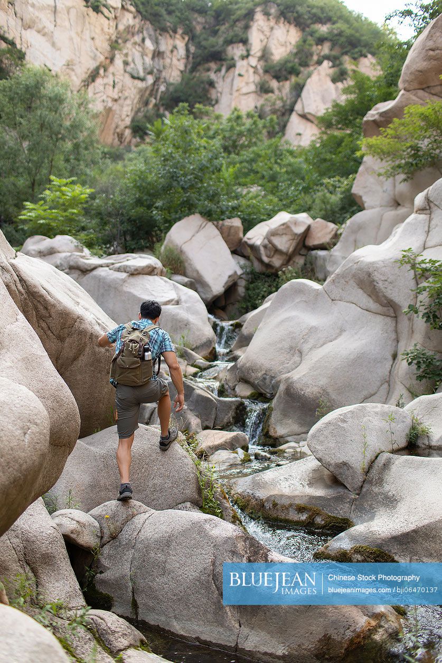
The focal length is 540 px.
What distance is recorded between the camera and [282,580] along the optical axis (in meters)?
4.30

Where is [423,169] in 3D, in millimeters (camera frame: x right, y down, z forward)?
(5794, -4629, 15594)

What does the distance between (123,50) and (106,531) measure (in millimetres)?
39773

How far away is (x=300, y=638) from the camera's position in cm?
399

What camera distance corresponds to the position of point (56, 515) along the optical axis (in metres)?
4.82

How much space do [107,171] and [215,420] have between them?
17887 millimetres

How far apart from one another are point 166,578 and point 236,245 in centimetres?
1632

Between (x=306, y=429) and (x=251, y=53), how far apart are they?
40.6 meters

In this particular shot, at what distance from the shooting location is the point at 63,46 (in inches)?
1313

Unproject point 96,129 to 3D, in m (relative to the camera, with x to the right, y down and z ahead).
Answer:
(-5.45, -8.88, 23.89)

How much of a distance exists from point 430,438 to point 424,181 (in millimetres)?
11089

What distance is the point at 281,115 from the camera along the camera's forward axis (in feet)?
136

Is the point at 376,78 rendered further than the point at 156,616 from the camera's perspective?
Yes

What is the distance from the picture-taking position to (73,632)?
3.56 meters

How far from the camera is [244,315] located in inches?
693

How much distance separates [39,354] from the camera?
13.3ft

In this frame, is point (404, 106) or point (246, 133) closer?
point (404, 106)

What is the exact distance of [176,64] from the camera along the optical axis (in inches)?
1699

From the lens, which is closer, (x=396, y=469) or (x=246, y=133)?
(x=396, y=469)

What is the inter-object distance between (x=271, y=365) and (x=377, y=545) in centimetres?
592

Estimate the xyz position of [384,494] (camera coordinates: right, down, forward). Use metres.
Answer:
(1.81, 1.81, 6.05)

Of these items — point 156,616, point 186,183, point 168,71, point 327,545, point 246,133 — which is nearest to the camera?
point 156,616

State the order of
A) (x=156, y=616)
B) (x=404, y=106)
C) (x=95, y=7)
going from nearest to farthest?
(x=156, y=616)
(x=404, y=106)
(x=95, y=7)
